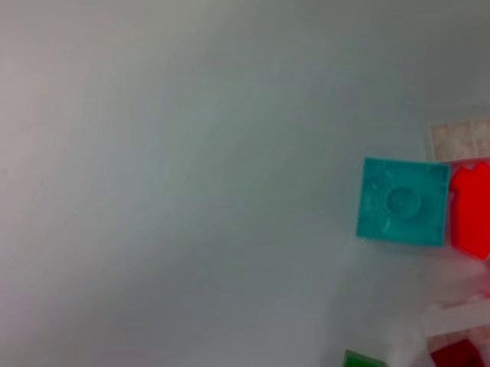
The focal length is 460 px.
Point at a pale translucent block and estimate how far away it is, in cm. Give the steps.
Position in the image: (458, 138)
Opposite edges: (459, 120), (464, 159)
Span in pixels = √((464 − 459)² + (159 − 120)²) = 39 px
Actual span ≈ 1.6 cm
Depth = focal length × actual span ÷ span in pixels = 460 × 1.6 ÷ 39 = 18.9 cm
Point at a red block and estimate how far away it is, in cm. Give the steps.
Position in the image: (472, 206)
Opposite edges: (469, 167), (469, 254)
Span in pixels = 254 − 167 = 87 px
Actual span ≈ 3.3 cm
Depth = focal length × actual span ÷ span in pixels = 460 × 3.3 ÷ 87 = 17.4 cm
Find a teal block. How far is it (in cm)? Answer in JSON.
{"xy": [403, 200], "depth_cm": 18.0}
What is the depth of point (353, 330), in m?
0.186
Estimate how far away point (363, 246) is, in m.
0.189
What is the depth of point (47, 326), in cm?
21.4
